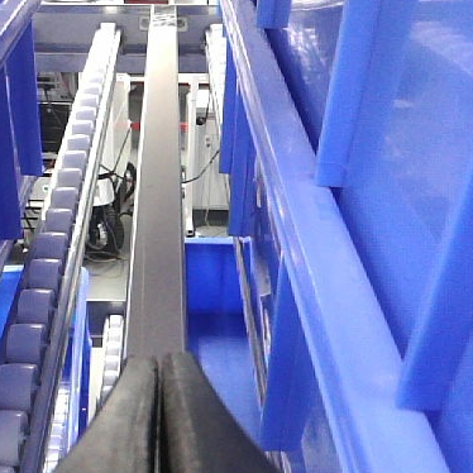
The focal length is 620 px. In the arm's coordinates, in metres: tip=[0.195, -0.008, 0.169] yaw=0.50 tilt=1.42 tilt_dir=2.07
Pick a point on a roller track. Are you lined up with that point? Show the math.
Roller track: pixel (46, 304)
Spot straight below the gripper: (156, 465)
Error right in the picture ≈ -0.072 m
Error up in the picture ≈ 0.272 m
Picture right, in the arm's axes = (cos(yaw), sin(yaw)) = (cos(0.50), sin(0.50)) = (0.878, 0.479)
Picture up, in the arm's axes = (-sin(yaw), cos(yaw)) = (-0.479, 0.878)
Move = error right × picture right + error up × picture up = -0.072 × (0.878, 0.479) + 0.272 × (-0.479, 0.878) = (-0.194, 0.204) m
Goal = tip + move = (0.195, -0.008) + (-0.194, 0.204) = (0.001, 0.196) m
Distance to move = √((-0.194)² + 0.204²) = 0.282 m
Lined up (within 0.02 m)? 0.282 ≥ 0.02, so no
